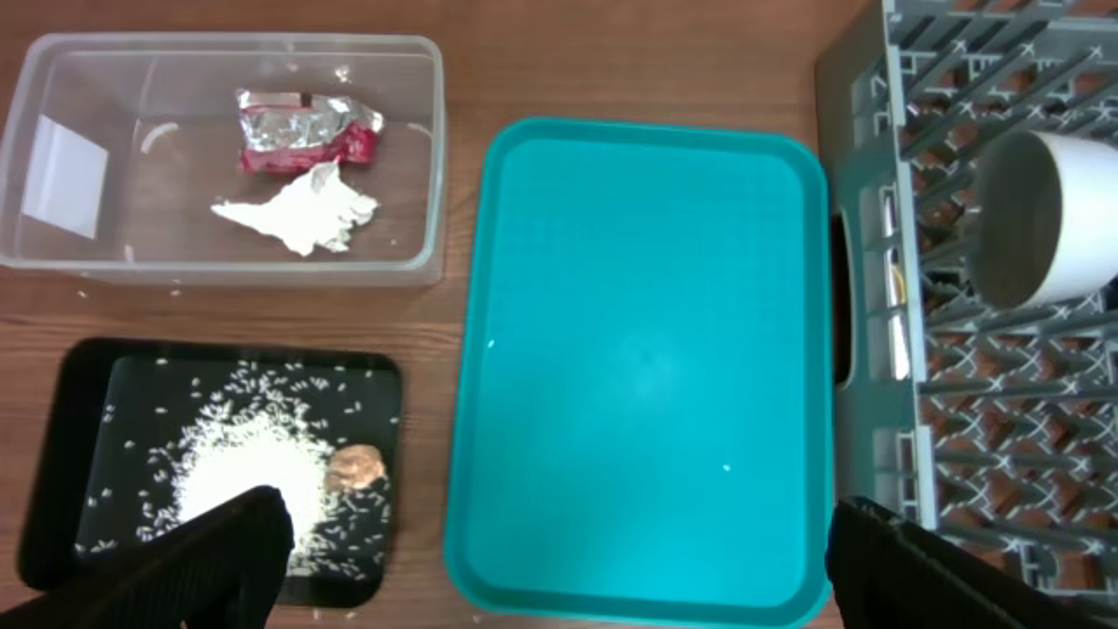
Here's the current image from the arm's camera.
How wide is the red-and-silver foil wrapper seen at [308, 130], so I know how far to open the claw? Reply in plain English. The red-and-silver foil wrapper seen at [308, 130] has a width of 0.063 m.
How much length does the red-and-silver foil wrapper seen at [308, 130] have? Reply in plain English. The longest visible dimension of the red-and-silver foil wrapper seen at [308, 130] is 0.106 m.
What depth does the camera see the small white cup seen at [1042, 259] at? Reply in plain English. Relative to the camera, the small white cup seen at [1042, 259] sits at a depth of 0.335 m.
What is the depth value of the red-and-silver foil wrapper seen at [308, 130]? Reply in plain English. Relative to the camera, the red-and-silver foil wrapper seen at [308, 130] sits at a depth of 0.466 m.
